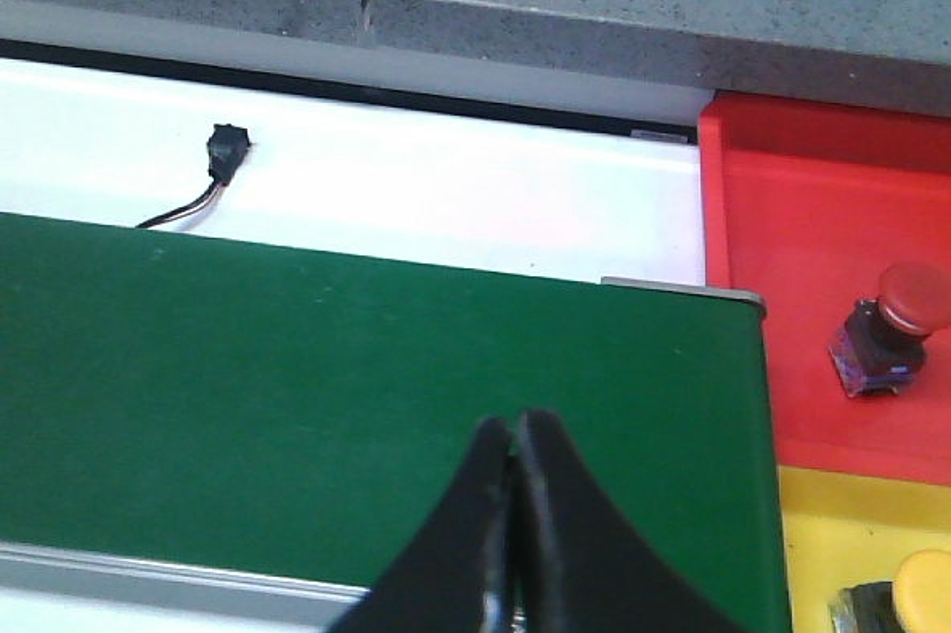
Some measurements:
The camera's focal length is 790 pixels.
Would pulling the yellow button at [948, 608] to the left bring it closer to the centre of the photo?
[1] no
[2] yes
[2] yes
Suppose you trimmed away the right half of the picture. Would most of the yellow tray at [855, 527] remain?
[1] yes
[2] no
[2] no
